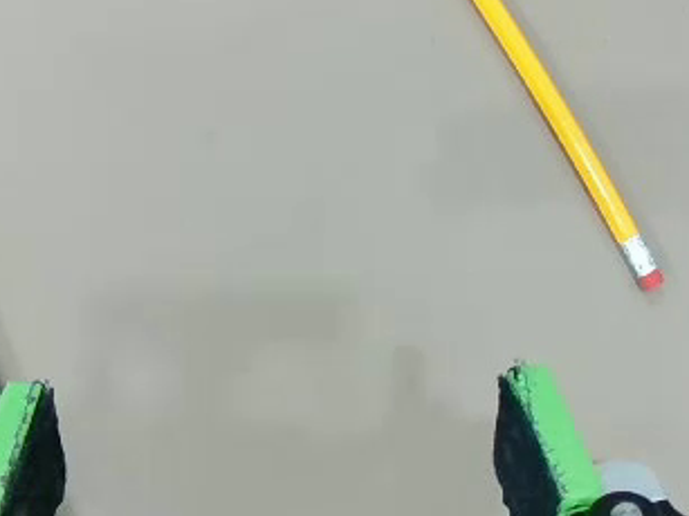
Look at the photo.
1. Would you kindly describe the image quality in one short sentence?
The image is somewhat soft and low in resolution, though the main shapes are clear.
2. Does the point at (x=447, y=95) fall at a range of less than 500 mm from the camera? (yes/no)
Yes.
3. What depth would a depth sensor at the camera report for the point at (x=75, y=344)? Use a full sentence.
The camera is separated from the point at (x=75, y=344) by 251 mm.
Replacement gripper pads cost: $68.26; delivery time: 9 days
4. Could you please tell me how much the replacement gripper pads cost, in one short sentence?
The replacement gripper pads cost $68.26.
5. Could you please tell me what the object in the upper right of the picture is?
A yellow pencil
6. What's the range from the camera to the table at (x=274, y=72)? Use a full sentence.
The table at (x=274, y=72) lies at roughly 250 mm from the camera.
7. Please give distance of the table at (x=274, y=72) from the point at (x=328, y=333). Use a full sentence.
In the real scene, the table at (x=274, y=72) and the point at (x=328, y=333) are separated by 83 mm, point to point.
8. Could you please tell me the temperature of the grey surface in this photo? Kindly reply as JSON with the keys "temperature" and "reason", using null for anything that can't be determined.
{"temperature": null, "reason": "I'm sorry, but the surface's temperature can't be determined from a photo."}
